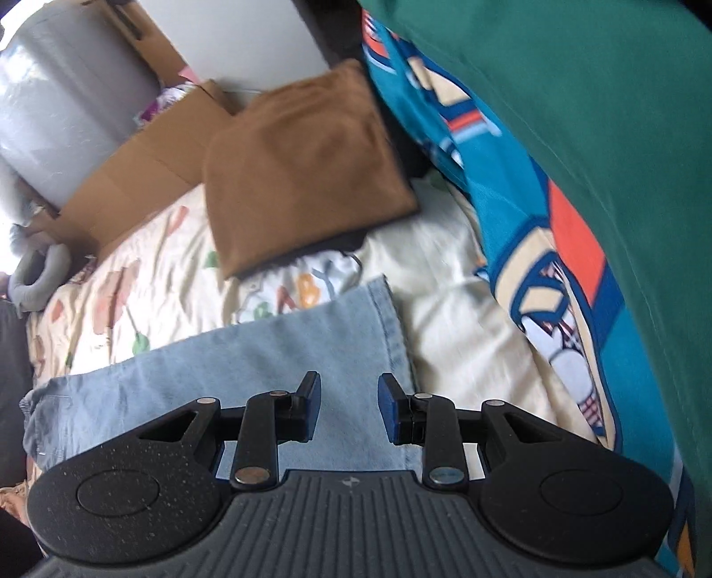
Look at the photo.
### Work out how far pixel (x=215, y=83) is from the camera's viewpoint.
About 19.5 in

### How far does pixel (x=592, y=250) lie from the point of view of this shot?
About 4.3 in

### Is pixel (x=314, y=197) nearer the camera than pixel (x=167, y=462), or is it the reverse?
Pixel (x=167, y=462)

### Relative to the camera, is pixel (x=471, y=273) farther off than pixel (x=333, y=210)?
No

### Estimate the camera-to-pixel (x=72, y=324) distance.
About 26.8 in

